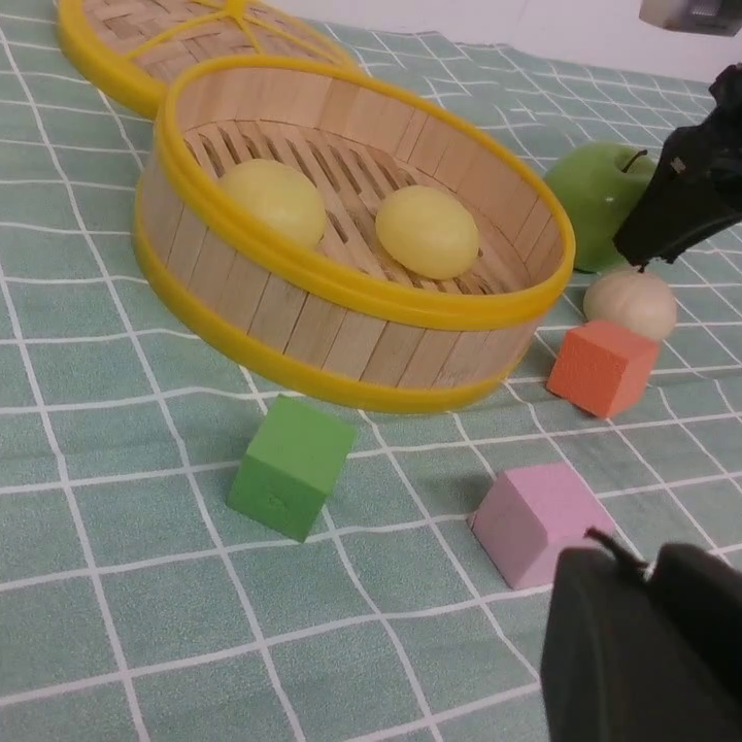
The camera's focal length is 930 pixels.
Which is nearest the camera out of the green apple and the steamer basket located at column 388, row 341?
the steamer basket

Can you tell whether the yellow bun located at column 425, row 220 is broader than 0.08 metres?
nope

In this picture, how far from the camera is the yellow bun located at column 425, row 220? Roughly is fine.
0.46 metres

